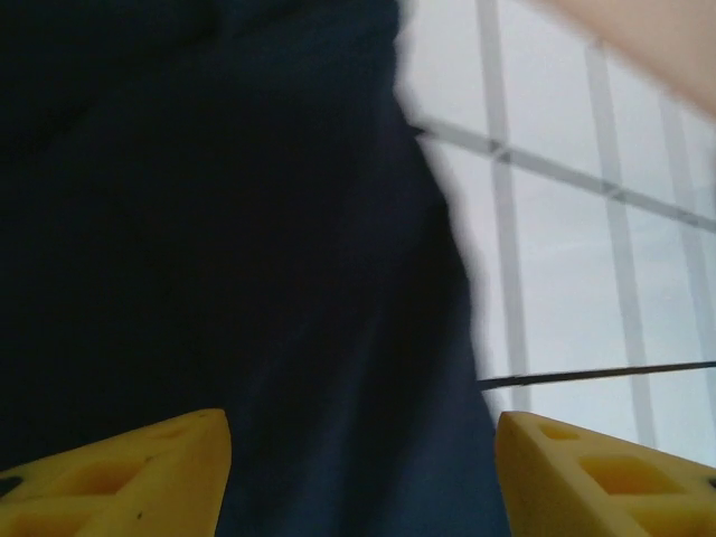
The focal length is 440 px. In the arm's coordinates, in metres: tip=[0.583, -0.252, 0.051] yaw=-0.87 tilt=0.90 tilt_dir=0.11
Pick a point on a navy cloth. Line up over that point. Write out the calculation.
Navy cloth: pixel (224, 224)
Spot straight below the gripper: (295, 421)
Gap right in the image: about -0.022 m
Gap up in the image: about 0.051 m
Image right, in the arm's axes = (cos(yaw), sin(yaw)) = (cos(-0.87), sin(-0.87)) = (0.645, -0.764)
Image up, in the arm's axes = (-sin(yaw), cos(yaw)) = (0.764, 0.645)
Move = gap right * image right + gap up * image up = -0.022 * (0.645, -0.764) + 0.051 * (0.764, 0.645) = (0.025, 0.050) m
Goal = tip + move = (0.583, -0.252) + (0.025, 0.050) = (0.608, -0.202) m
Length of the move = sqrt(0.025^2 + 0.050^2) = 0.056 m
Already lined up (within 0.02 m)? 0.056 >= 0.02, so no
